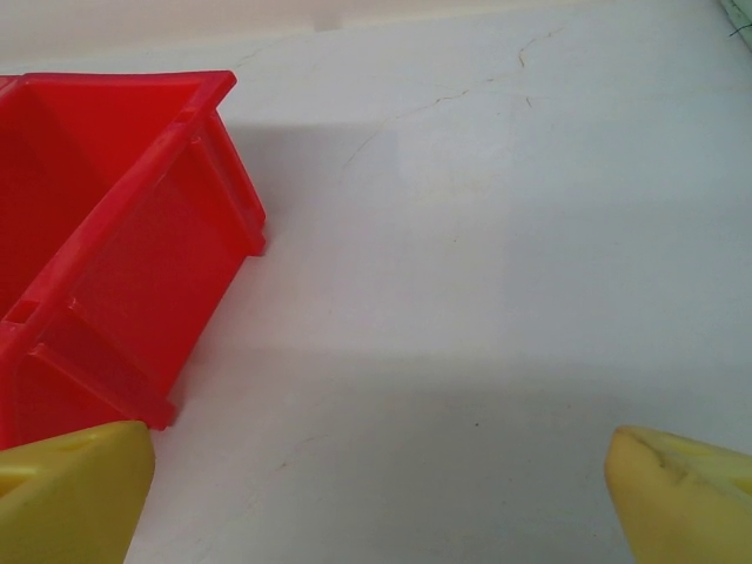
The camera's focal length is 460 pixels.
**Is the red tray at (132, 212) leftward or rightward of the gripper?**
left

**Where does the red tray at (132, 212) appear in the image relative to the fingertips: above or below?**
above

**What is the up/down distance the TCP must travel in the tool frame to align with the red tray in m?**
up by 0.025

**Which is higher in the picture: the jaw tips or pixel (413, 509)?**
the jaw tips

